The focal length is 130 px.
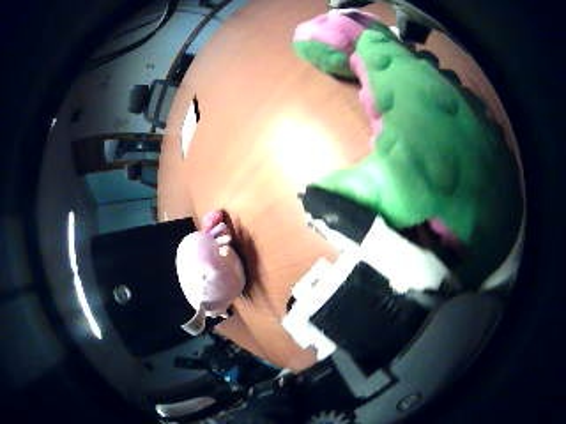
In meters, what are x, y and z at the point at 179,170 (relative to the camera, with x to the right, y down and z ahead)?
(-0.352, -0.129, 0.375)

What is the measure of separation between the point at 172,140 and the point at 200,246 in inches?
25.87

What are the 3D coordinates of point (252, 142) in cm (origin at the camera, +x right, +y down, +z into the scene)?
(-3.6, -7.9, 14.8)

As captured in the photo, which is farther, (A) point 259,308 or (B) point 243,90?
(A) point 259,308

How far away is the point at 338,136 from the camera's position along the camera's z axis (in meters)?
0.09

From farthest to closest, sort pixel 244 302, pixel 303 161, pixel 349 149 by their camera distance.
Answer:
pixel 244 302
pixel 303 161
pixel 349 149

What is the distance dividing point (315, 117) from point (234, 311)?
0.39m

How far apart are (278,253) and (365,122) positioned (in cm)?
14.7

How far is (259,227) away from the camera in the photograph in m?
0.16

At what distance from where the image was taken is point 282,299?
151 millimetres

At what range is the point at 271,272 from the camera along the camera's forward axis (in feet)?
0.51

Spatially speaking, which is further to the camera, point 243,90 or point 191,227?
point 191,227

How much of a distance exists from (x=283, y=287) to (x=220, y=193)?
169mm

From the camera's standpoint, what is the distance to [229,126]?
0.569 feet

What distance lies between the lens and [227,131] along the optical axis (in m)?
0.18

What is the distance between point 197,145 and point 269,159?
24.0 centimetres

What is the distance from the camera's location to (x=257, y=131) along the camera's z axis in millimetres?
141

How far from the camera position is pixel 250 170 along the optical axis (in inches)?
6.08

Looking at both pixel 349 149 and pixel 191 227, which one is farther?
pixel 191 227

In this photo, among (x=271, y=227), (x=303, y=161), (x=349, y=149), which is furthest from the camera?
(x=271, y=227)

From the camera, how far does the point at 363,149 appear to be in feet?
0.27

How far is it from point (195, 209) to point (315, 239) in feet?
0.99

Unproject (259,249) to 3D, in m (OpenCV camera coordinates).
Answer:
(-0.029, 0.054, 0.163)
